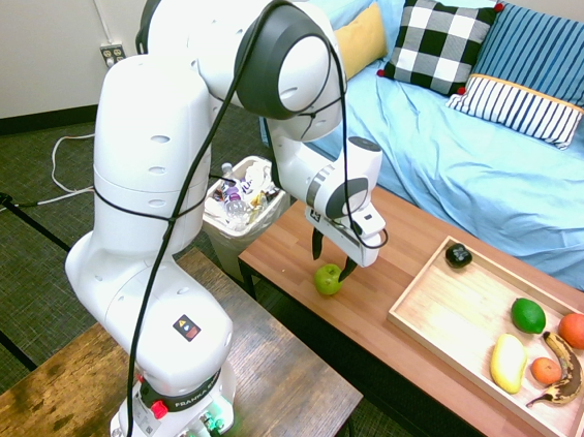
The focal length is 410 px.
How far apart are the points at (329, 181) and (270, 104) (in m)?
0.366
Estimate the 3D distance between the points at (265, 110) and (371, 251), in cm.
53.1
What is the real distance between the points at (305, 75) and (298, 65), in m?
0.012
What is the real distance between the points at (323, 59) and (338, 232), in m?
0.565
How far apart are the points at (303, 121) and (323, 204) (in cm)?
22.6
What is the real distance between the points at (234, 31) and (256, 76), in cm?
5.0
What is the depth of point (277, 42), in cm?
35.9
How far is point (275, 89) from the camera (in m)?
0.371
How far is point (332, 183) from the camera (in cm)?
73.1
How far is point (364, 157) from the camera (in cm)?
76.8
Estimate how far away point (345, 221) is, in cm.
84.6
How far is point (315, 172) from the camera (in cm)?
75.2
